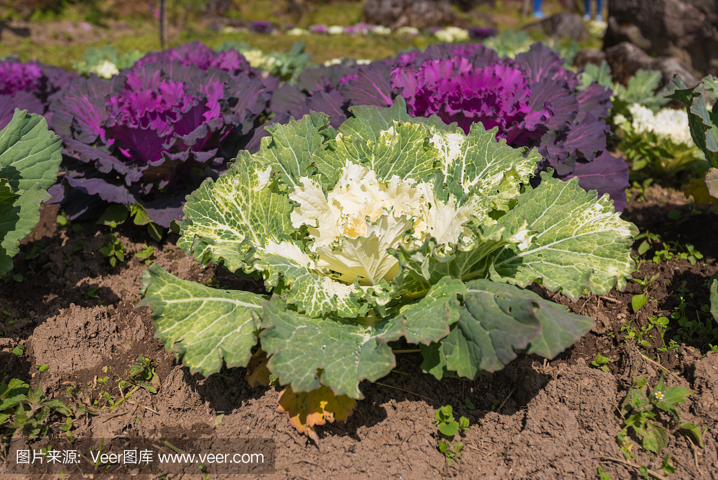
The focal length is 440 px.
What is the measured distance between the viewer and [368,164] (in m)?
2.42

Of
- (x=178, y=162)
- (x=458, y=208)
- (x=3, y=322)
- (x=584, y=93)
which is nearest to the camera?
(x=458, y=208)

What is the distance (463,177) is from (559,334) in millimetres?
1020

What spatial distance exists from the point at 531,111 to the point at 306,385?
243cm

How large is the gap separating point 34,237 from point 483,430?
134 inches

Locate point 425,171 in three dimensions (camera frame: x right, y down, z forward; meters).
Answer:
(0.36, -0.37, 2.37)

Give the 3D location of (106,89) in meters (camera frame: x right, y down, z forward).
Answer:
(-1.98, -1.17, 3.45)

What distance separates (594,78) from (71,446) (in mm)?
6105

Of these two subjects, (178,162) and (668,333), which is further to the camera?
(178,162)

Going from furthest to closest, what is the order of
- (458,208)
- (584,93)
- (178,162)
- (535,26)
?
(535,26) → (584,93) → (178,162) → (458,208)

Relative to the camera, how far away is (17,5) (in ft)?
43.3

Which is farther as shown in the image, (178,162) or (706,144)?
(178,162)

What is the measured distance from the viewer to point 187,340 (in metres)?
1.85

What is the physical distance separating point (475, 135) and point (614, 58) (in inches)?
214

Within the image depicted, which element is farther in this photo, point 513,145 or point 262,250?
point 513,145

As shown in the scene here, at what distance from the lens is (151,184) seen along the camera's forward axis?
3162 mm

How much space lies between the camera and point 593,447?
6.47 ft

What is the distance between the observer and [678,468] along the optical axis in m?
1.90

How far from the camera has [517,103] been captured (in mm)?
2920

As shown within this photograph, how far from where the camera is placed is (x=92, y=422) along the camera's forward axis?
7.08 feet

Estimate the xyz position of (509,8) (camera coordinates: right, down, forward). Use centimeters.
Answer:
(895, -1377, 2622)

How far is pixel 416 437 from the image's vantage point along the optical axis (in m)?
2.05

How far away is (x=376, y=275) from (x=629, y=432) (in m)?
1.37
